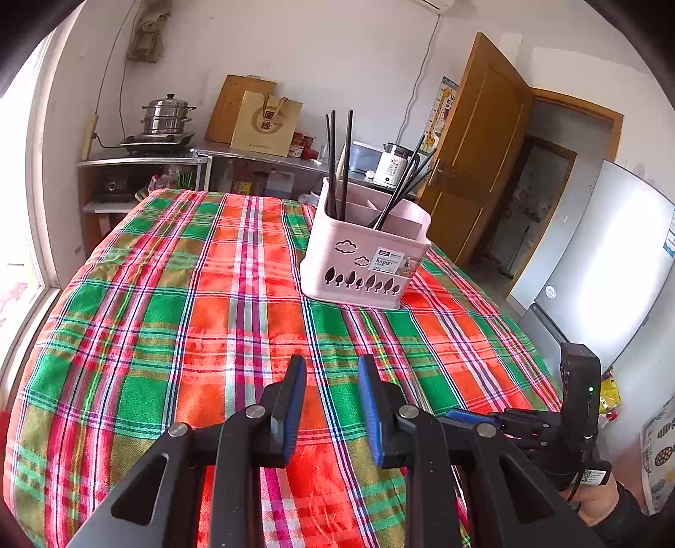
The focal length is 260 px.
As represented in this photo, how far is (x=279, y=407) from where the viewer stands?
81 mm

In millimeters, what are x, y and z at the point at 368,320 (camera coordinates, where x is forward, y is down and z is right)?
(328, 32, 43)

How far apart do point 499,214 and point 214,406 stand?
146.24 inches

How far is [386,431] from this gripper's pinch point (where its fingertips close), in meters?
0.06

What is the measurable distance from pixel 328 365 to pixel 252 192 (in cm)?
141.5

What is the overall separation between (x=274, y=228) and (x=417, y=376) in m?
0.36

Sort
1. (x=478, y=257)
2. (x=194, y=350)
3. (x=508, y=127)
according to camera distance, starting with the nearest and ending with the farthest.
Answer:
(x=194, y=350)
(x=508, y=127)
(x=478, y=257)

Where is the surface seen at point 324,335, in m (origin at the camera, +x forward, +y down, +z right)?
(0.284, 0.044, -0.011)

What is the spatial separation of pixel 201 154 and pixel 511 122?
1.95 metres

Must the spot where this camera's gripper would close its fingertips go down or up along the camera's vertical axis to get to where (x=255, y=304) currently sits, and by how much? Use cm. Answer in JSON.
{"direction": "up", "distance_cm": 2.4}

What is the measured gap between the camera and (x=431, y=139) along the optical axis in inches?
61.99

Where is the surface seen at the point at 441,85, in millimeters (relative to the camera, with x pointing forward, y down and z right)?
(1291, -1519, 777)

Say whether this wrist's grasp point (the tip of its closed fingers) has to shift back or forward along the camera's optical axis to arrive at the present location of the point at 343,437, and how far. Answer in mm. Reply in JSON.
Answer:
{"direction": "forward", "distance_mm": 63}

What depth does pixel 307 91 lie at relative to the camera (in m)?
1.20

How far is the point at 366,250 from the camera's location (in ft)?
1.01

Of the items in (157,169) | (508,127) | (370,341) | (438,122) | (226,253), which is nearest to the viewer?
(370,341)

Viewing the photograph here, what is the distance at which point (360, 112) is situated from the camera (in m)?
1.35

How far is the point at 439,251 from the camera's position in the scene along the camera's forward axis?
2.232ft

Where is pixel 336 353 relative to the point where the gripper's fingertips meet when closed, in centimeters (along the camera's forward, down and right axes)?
(13.7, 2.6, 0.2)

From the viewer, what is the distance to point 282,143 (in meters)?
1.16

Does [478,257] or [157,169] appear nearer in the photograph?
[157,169]

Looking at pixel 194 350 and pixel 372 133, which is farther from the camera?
pixel 372 133

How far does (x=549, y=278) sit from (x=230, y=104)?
184.4 centimetres

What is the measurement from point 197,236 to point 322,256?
0.22 m

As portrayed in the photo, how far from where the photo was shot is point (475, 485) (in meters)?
0.05

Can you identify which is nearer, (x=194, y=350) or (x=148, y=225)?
(x=194, y=350)

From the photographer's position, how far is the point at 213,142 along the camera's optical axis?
44.94 inches
